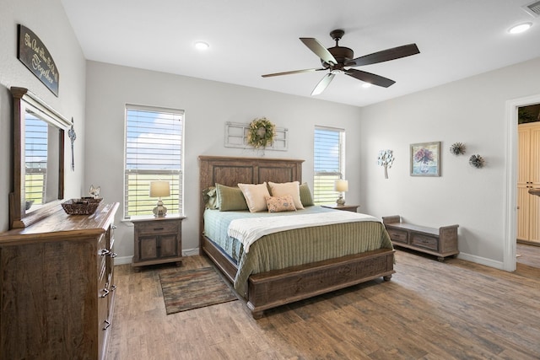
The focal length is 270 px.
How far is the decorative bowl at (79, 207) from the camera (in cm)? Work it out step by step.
Opposite edges: (61, 204), (100, 203)
True size ≈ 26.9 cm
Apparent size = √((100 − 61)² + (204 − 203)²) = 39 px
Distance from the camera = focal length × true size ÷ apparent size = 270 × 26.9 ÷ 39 = 186.2 cm
